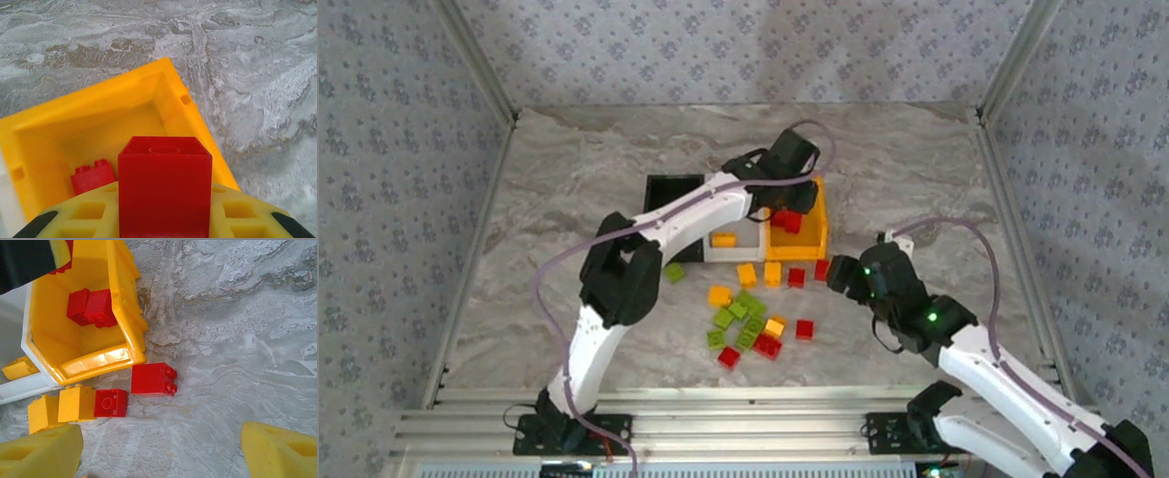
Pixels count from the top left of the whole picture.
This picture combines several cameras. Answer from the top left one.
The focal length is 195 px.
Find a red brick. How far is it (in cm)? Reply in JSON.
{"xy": [164, 188], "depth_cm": 5.2}
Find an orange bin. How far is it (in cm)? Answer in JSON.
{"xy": [99, 119], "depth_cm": 16.9}
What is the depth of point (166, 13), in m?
0.239
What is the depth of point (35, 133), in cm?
12.6
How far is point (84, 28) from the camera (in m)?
0.218
